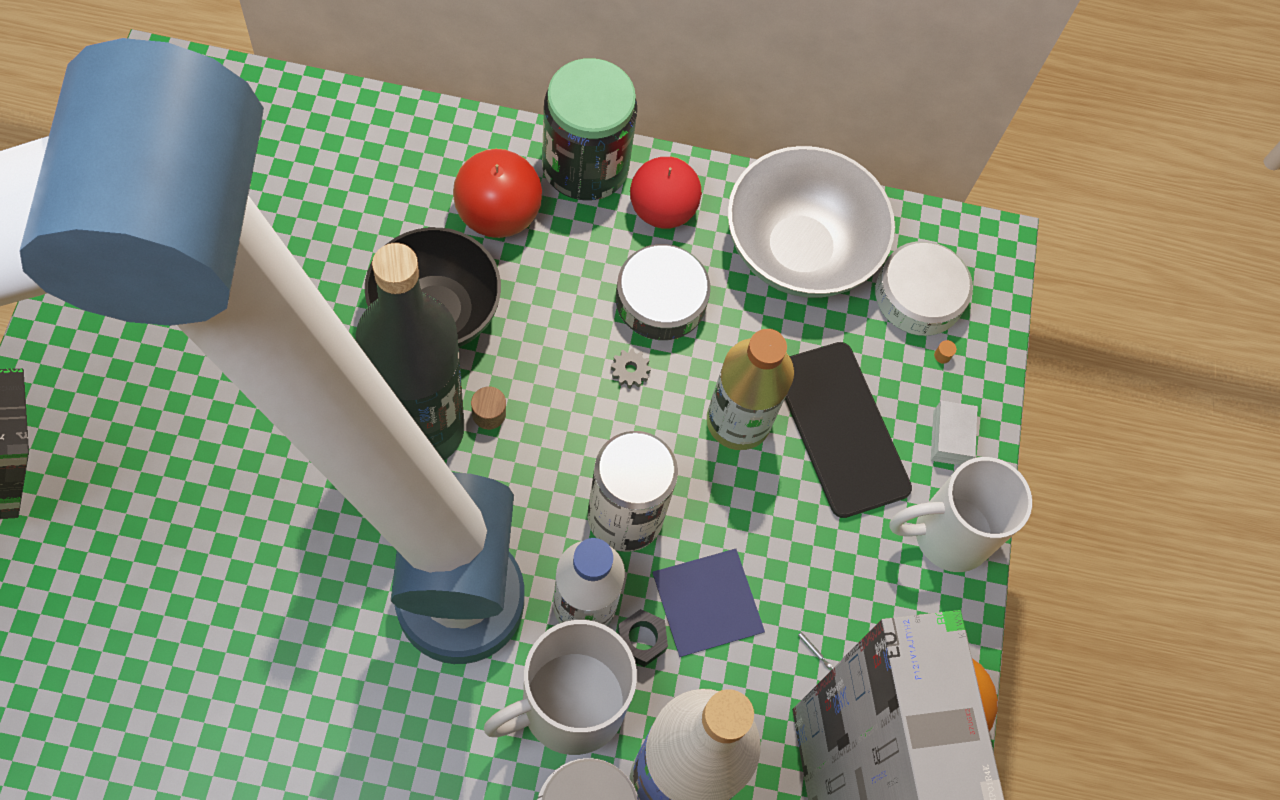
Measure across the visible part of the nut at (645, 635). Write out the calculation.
Physical size ~ 4.0 cm
Edges: (631, 615), (659, 655)
Size in pixels = sqrt((659 - 631)**2 + (655 - 615)**2) = 49 px
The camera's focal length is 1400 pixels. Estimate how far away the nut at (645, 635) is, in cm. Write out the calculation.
Depth = focal length * physical size / size in pixels = 1400 * 4.0 / 49 = 114.3 cm
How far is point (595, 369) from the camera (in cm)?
126.5
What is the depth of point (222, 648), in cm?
114.0
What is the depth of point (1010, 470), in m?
1.15
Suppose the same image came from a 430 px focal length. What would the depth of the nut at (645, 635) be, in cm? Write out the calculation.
Depth = focal length * physical size / size in pixels = 430 * 4.0 / 49 = 35.1 cm
